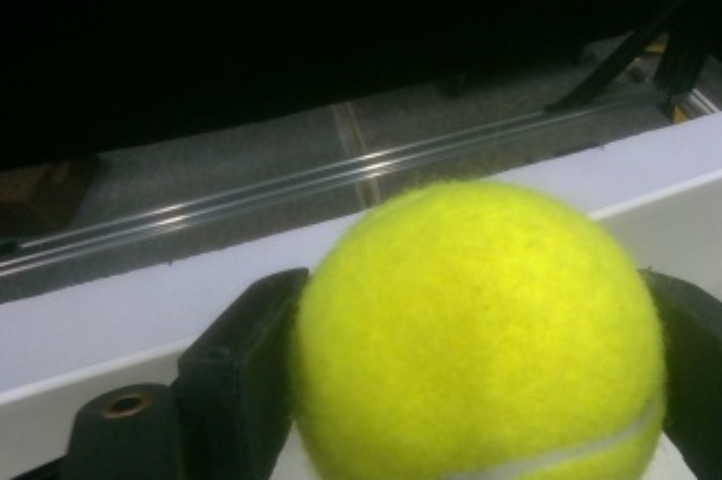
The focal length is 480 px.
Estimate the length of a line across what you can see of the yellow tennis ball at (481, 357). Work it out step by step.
True span ≈ 6.0 cm
Edges: (294, 357), (660, 357)
Span in the image = 660 − 294 = 366 px
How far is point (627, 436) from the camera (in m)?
0.07
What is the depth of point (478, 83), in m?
1.40
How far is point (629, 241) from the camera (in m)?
0.15
